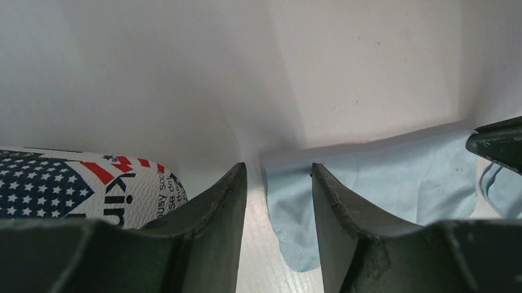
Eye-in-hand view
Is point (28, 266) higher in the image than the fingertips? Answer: No
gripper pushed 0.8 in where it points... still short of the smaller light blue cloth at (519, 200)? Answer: No
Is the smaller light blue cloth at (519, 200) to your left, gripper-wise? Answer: No
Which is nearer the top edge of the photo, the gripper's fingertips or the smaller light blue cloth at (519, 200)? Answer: The gripper's fingertips
